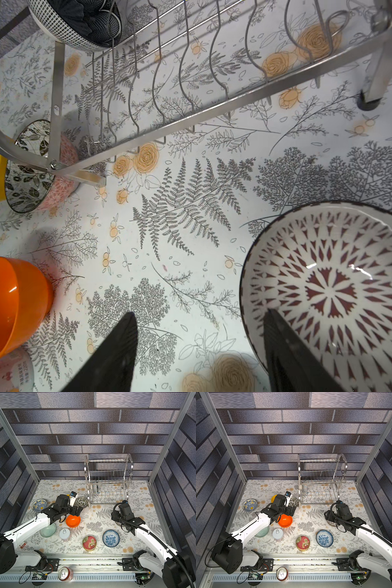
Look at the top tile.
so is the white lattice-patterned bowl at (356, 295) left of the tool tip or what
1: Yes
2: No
2: No
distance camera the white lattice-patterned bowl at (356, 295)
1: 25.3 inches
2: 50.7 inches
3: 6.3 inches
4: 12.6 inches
3: 6.3 inches
